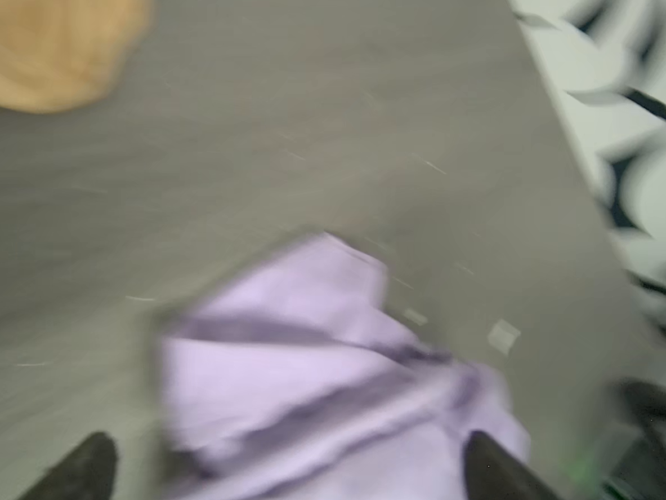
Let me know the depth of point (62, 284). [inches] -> Roughly 7.8 in.
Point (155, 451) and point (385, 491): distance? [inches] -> Best guess: 5.1 in.
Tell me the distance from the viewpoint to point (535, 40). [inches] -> About 24.3 in from the camera.
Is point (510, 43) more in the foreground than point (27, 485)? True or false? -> false
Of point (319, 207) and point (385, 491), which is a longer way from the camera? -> That would be point (319, 207).
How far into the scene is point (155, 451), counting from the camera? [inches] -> Maybe 8.3 in.
